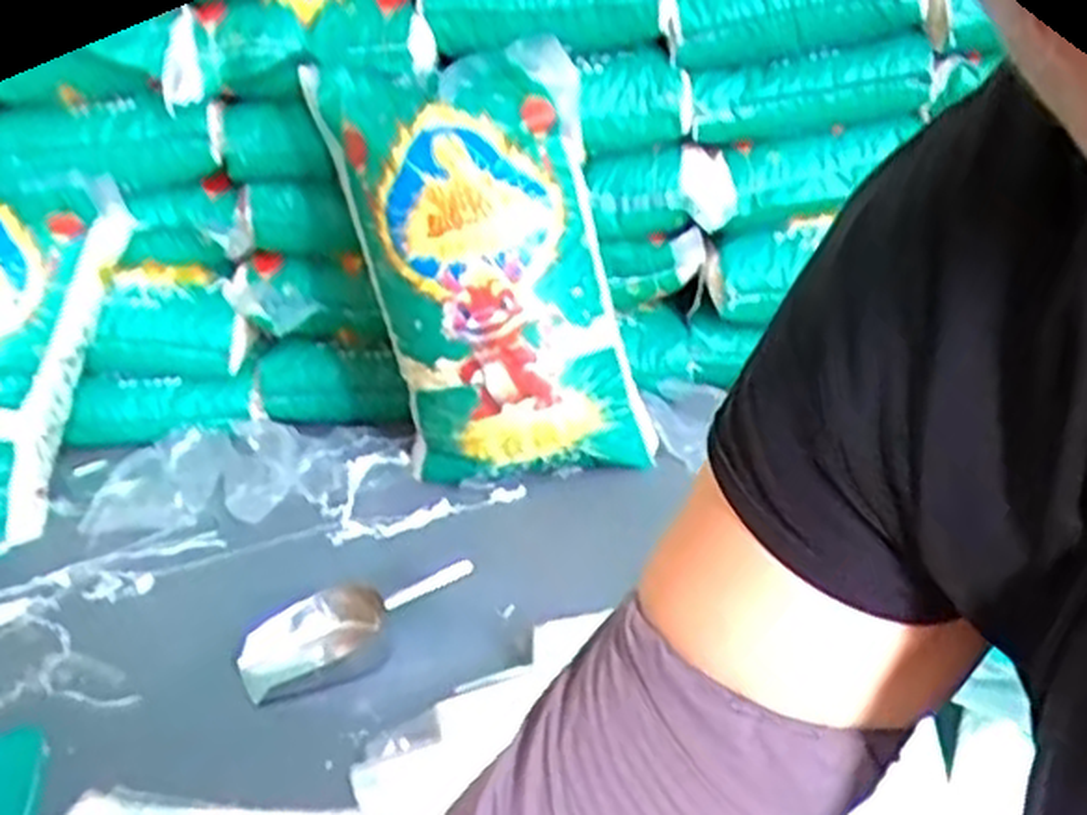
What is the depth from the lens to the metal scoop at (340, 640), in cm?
119.9
